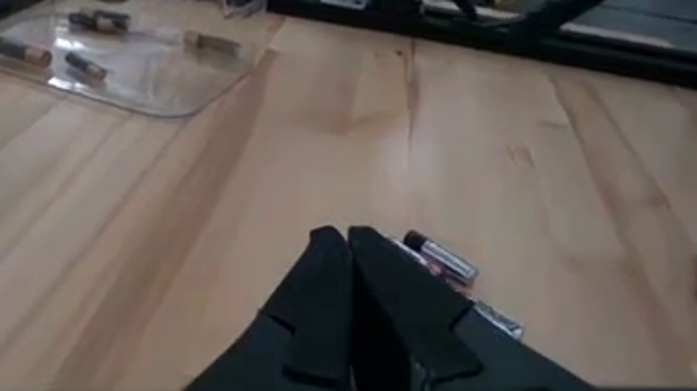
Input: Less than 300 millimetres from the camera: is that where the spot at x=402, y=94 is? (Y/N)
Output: N
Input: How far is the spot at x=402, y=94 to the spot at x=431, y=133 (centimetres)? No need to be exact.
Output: My estimate is 7 centimetres.
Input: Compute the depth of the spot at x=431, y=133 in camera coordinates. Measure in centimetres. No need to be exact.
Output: 50 centimetres from the camera.
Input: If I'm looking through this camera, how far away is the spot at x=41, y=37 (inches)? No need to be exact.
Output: 18 inches.
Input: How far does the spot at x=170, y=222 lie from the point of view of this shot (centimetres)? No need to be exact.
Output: 34 centimetres from the camera.
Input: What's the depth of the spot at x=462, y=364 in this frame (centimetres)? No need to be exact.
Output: Roughly 6 centimetres.
